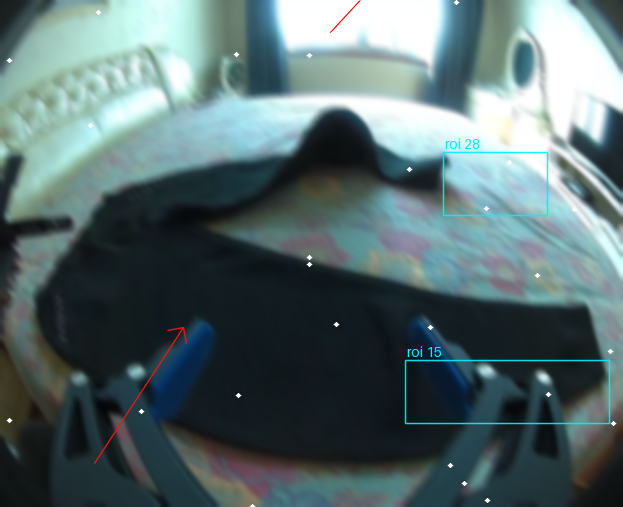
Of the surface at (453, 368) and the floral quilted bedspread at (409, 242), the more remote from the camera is the floral quilted bedspread at (409, 242).
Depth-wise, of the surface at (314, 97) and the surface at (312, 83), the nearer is the surface at (314, 97).
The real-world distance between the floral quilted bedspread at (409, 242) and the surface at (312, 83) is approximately 304cm.
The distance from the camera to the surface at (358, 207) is 35cm.
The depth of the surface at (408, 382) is 16cm.
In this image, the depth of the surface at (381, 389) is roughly 16cm.
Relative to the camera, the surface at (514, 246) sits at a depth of 28cm.
